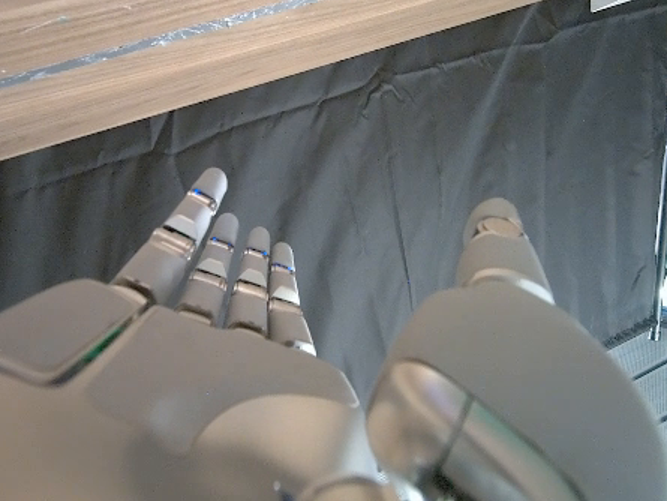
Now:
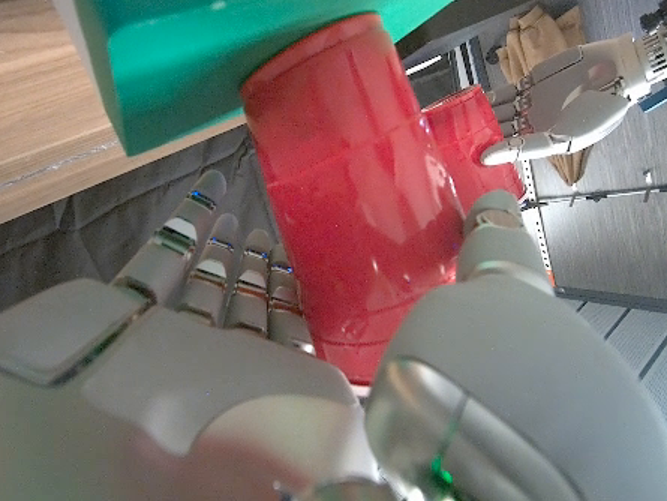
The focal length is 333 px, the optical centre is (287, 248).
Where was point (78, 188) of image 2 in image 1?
[180, 101]
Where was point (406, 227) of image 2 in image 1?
out of view
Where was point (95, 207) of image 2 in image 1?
[195, 130]
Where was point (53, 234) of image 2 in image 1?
[147, 155]
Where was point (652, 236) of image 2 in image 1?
out of view
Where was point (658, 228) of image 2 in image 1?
out of view
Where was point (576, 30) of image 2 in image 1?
out of view
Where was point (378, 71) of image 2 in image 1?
out of view
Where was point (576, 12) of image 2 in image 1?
out of view
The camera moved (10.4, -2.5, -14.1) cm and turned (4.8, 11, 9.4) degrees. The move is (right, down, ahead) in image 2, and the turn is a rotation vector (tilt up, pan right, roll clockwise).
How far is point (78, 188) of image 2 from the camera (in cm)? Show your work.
Same point in image 1: (180, 101)
Lens distortion: small, but non-square pixels can throw off triangulation
Depth ≈ 62.4 cm
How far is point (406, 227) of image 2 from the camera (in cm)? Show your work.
Same point in image 1: out of view, so can't triangulate
Depth ≈ 10.1 cm
